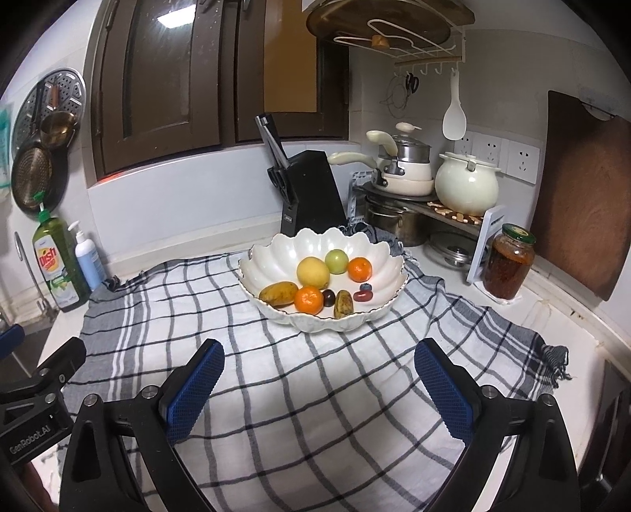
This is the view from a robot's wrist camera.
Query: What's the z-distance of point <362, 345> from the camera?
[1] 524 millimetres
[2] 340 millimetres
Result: 2
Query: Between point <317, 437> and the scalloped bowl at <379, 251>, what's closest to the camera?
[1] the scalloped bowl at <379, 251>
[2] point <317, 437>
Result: 2
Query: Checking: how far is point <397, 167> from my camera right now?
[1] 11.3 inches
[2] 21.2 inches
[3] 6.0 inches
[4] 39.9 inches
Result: 2
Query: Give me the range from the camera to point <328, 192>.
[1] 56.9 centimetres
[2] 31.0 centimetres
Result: 1
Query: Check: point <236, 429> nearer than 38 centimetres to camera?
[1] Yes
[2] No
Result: 1
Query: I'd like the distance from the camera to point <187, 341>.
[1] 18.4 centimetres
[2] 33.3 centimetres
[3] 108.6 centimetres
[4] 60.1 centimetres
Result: 2
